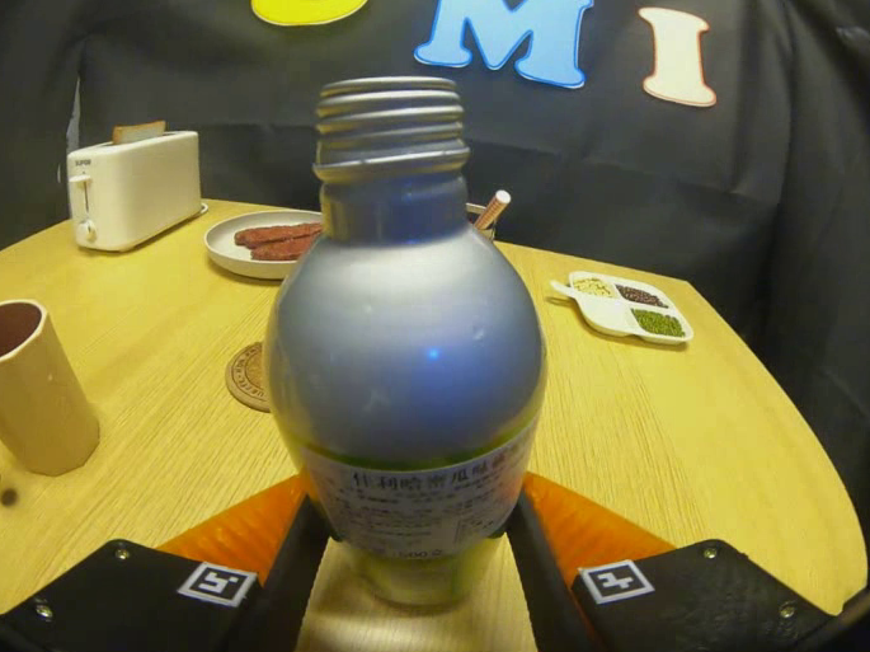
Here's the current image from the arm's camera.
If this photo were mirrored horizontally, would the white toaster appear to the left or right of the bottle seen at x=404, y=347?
right
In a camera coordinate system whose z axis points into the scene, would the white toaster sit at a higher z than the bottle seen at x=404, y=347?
yes
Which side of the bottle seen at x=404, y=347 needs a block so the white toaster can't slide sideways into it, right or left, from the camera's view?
left
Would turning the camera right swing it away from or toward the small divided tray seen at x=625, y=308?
toward
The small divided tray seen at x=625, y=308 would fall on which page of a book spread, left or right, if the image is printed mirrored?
left
